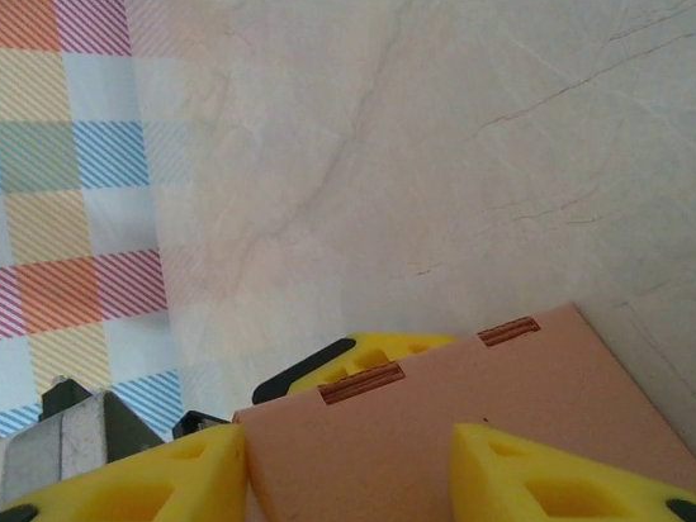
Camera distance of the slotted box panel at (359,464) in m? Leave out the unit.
0.099

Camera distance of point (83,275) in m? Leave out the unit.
0.640

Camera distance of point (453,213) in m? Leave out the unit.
0.180

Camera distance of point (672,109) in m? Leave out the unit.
0.116

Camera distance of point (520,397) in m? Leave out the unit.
0.120

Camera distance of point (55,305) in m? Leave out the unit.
0.624

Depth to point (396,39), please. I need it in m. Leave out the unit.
0.194

